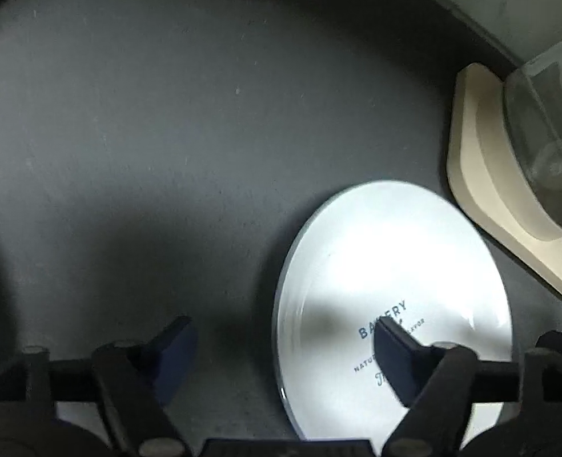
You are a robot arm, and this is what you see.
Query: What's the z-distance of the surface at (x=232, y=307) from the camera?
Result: 20.7 centimetres.
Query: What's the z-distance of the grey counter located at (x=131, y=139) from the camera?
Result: 20.5 centimetres.
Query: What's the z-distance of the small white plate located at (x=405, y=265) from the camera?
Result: 24.8 centimetres.
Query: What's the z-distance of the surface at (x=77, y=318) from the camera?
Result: 17.2 centimetres.
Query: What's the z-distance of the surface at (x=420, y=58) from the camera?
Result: 33.4 centimetres.
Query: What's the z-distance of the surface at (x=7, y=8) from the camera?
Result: 18.7 centimetres.
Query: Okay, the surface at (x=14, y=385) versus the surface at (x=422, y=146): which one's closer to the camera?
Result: The surface at (x=14, y=385).
